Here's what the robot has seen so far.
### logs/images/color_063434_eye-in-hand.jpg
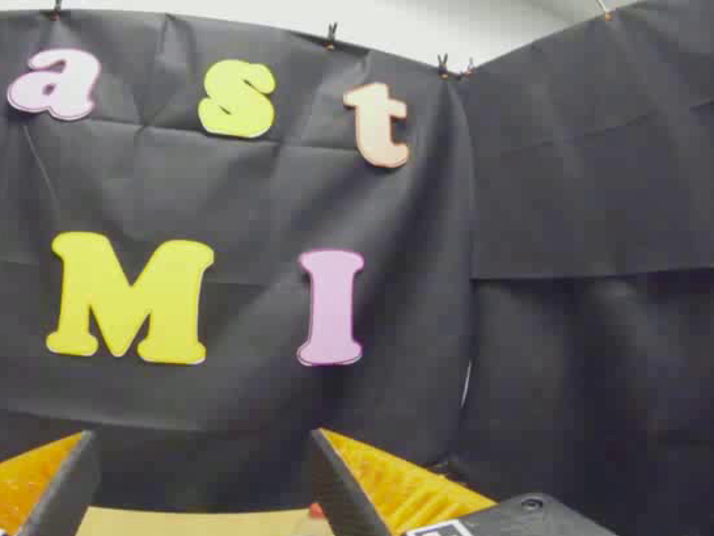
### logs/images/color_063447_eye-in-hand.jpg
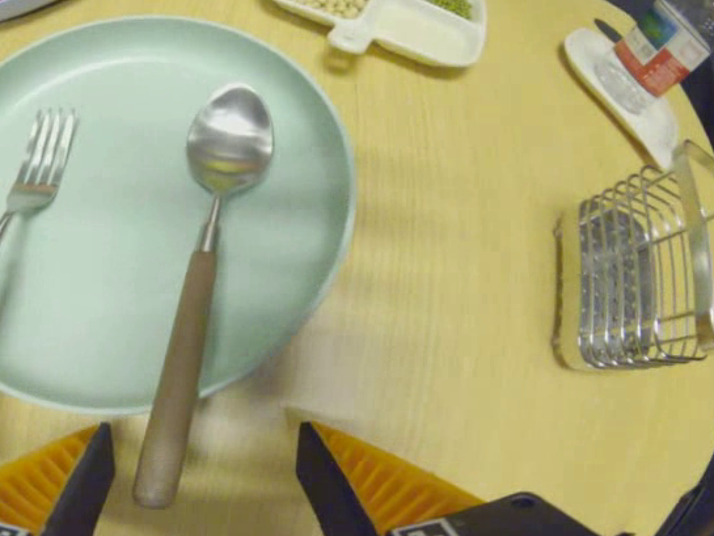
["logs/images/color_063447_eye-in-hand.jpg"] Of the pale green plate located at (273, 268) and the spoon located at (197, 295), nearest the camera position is the spoon.
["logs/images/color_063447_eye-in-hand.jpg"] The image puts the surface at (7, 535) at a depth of 5 centimetres.
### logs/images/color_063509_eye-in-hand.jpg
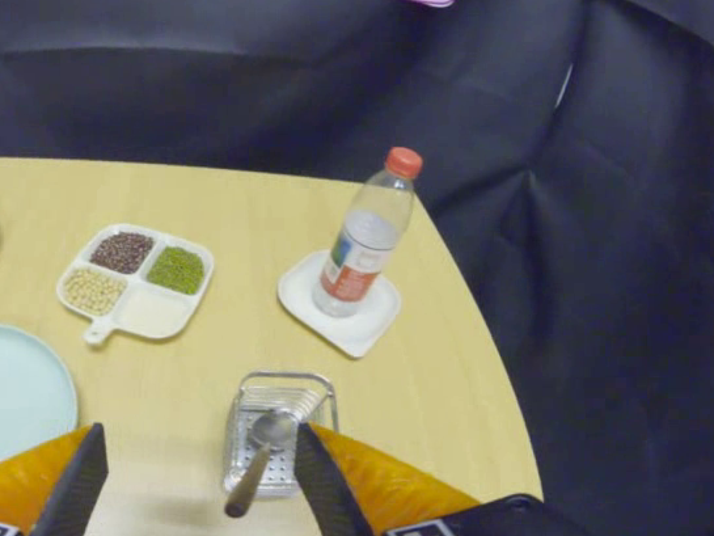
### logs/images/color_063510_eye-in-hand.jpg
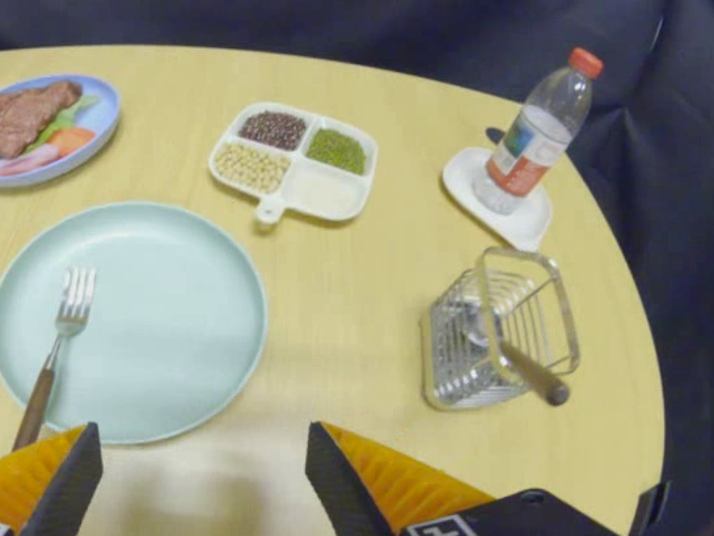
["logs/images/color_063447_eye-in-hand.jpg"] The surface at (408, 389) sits 18 centimetres from the camera.
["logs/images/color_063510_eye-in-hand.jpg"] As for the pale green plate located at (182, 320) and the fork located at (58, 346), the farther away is the pale green plate.
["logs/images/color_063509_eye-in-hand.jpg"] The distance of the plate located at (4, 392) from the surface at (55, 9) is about 65 centimetres.
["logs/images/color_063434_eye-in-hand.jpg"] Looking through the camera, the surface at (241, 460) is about 82 centimetres away.
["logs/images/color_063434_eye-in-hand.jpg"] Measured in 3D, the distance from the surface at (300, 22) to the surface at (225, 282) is 95 centimetres.
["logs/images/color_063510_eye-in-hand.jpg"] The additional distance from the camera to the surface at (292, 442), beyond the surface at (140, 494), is 6 centimetres.
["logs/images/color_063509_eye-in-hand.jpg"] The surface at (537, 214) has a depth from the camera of 88 centimetres.
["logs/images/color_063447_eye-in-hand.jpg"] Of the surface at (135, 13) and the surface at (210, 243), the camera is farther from the surface at (135, 13).
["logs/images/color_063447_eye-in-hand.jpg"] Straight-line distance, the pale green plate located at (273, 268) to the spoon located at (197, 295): 4 centimetres.
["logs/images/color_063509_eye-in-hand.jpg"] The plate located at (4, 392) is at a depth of 27 centimetres.
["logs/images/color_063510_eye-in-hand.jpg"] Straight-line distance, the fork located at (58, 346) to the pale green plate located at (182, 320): 9 centimetres.
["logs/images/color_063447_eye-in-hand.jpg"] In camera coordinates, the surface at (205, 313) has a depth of 14 centimetres.
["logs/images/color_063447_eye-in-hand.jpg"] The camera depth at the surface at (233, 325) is 16 centimetres.
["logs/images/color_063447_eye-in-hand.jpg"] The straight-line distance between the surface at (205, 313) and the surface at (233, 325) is 2 centimetres.
